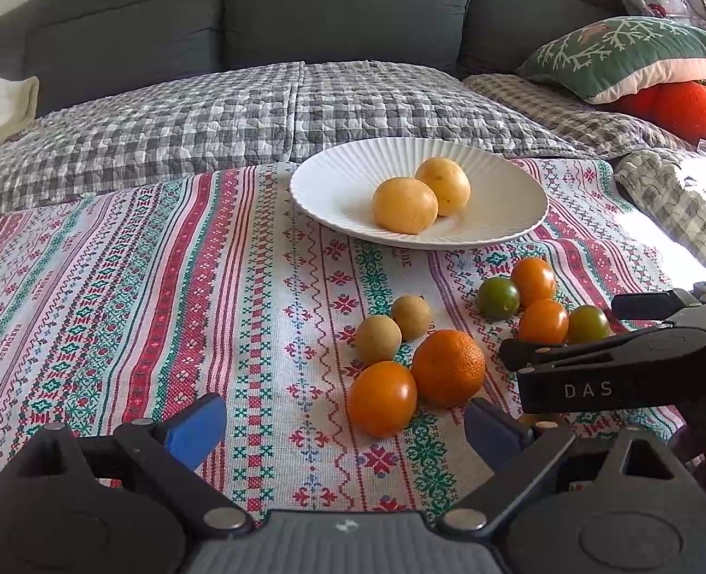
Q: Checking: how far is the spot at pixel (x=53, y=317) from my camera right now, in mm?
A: ~247 mm
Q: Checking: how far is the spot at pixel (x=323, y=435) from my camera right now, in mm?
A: ~181 mm
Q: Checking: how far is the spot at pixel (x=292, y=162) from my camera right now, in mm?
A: ~442 mm
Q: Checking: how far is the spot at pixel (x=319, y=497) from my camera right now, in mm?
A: ~155 mm
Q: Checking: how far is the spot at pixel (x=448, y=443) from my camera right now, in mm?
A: ~181 mm
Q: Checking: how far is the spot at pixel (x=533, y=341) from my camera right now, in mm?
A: ~214 mm
